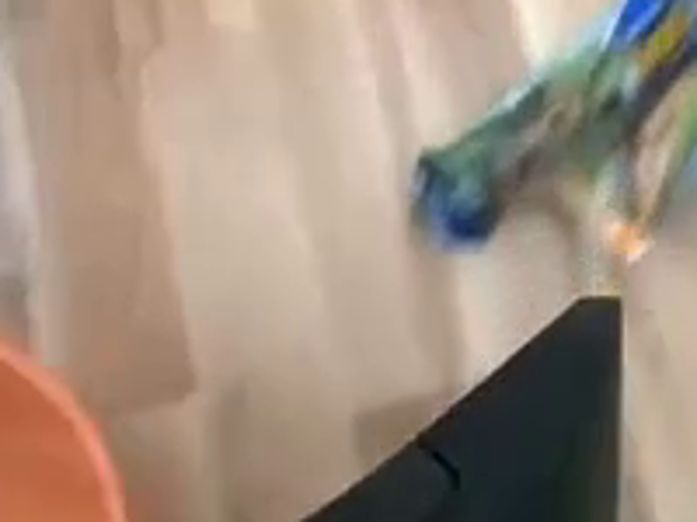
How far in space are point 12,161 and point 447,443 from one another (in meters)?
0.350

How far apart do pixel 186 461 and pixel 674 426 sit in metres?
0.158

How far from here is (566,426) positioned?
0.077 m

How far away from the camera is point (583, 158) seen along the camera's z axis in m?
0.372

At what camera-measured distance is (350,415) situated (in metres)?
0.386

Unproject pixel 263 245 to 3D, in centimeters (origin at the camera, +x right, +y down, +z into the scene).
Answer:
(-2.6, -0.6, 39.5)

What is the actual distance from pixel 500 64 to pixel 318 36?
0.207 feet

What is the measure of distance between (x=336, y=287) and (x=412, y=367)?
0.037m

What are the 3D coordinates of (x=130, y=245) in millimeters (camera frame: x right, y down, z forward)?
(-67, -6, 399)

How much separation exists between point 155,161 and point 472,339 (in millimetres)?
120

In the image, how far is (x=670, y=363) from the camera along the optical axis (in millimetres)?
380

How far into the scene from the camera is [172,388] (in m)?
0.393

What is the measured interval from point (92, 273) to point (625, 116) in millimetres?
180

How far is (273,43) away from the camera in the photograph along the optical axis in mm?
405

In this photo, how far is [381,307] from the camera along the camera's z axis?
15.34 inches

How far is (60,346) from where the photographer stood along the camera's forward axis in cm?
39.7

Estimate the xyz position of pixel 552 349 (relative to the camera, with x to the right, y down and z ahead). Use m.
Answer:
(0.016, 0.007, 0.092)

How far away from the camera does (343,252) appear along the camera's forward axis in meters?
0.393
